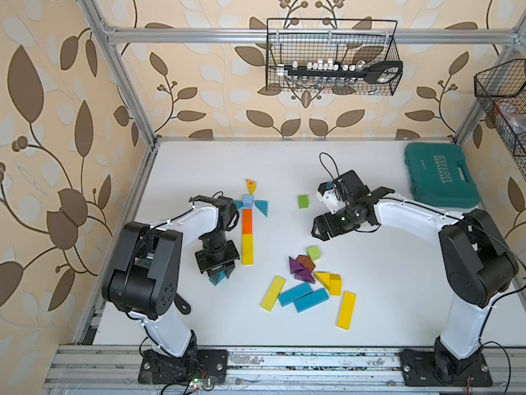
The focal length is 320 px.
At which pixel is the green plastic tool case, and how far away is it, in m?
(440, 175), 1.056 m
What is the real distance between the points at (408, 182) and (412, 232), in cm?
53.5
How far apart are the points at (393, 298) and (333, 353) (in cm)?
21.3
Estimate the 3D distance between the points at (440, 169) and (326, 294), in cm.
56.1
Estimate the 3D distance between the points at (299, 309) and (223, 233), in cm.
28.9
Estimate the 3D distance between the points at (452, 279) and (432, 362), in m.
0.35
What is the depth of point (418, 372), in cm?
74.2
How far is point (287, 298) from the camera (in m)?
0.86
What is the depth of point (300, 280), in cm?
88.7
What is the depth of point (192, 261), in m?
0.82
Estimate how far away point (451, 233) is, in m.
0.51
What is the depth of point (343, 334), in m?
0.82
